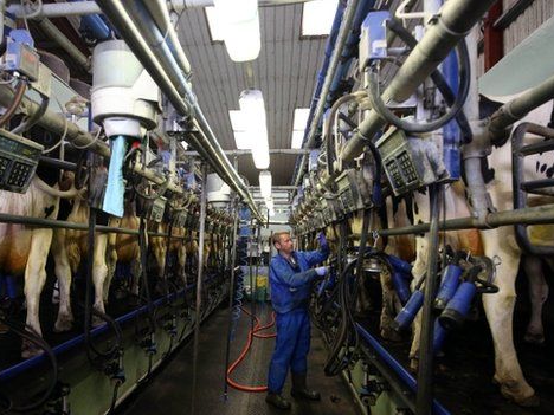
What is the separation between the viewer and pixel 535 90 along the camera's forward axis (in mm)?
1093

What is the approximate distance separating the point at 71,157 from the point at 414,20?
4.00 m

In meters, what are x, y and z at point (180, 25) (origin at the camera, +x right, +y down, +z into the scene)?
(-1.09, -2.05, 3.96)

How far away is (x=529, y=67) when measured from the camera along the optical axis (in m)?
3.33

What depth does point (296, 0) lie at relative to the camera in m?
2.49

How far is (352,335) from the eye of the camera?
9.22 ft

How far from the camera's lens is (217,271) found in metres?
8.27

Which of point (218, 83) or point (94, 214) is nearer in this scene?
point (94, 214)

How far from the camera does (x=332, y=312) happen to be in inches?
179

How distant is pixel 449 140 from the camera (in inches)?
58.7

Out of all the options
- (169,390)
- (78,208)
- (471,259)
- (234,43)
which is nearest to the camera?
(471,259)

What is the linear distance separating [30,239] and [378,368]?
2.35 meters

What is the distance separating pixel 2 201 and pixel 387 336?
2847 millimetres

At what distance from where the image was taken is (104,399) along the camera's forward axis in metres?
2.61

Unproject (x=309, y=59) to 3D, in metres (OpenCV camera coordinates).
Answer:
(0.43, -1.99, 4.90)

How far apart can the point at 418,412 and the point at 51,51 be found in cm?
544

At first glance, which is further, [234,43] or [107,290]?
[107,290]

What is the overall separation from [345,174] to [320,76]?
4.36ft

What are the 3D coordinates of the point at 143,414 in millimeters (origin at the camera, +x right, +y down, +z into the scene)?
(-1109, 1721, 2908)

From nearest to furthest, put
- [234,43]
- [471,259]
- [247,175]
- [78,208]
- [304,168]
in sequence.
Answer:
[471,259] → [234,43] → [78,208] → [304,168] → [247,175]

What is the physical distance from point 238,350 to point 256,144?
110 inches

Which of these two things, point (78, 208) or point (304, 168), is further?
point (304, 168)

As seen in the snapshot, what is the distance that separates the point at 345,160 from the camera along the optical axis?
8.38ft
